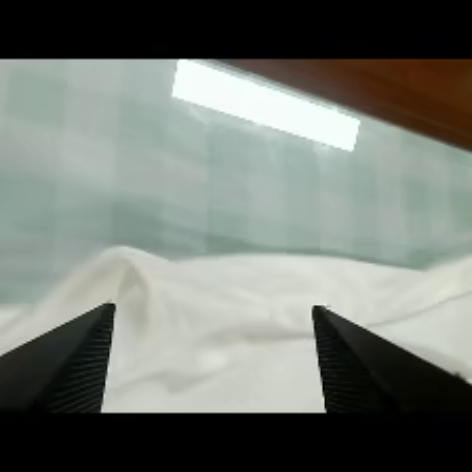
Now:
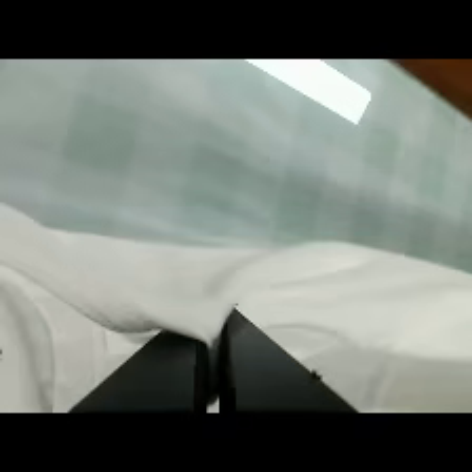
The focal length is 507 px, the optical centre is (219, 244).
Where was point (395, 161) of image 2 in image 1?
[323, 166]
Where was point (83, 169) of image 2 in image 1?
[16, 227]
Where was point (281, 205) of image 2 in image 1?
[213, 225]
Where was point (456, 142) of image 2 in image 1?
[384, 137]
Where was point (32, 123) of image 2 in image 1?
out of view
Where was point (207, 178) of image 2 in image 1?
[135, 214]
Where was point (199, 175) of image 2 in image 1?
[126, 213]
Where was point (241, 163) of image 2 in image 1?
[165, 195]
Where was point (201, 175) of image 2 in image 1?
[128, 213]
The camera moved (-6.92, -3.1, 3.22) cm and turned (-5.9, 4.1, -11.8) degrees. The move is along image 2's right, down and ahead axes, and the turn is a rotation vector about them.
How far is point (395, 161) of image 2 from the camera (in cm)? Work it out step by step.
In image 1: (323, 166)
Lens distortion: small
Corrected for the turn = (323, 166) rotated by (5.9, -4.1, 11.8) degrees = (307, 133)
Disparity in x = 307 − 395 = -88 px
Pixels from centre = 307 − 219 = 88 px
Depth = (focal length × move right − pixels from centre × move ahead) ÷ disparity = (507 × (-6.92) − 88 × 3.22) ÷ (-88) = (-3508.44 − 283.36) ÷ (-88) = -3791.8 ÷ (-88) = 43.1 cm
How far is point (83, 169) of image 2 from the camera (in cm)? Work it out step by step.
In image 1: (16, 227)
Lens distortion: small
Corrected for the turn = (16, 227) rotated by (5.9, -4.1, 11.8) degrees = (-17, 126)
Disparity in x = -17 − 83 = -100 px
Pixels from centre = -17 − 219 = -236 px
Depth = (focal length × move right − pixels from centre × move ahead) ÷ disparity = (507 × (-6.92) − (-236) × 3.22) ÷ (-100) = (-3508.44 − (-759.92)) ÷ (-100) = -2748.52 ÷ (-100) = 27.5 cm
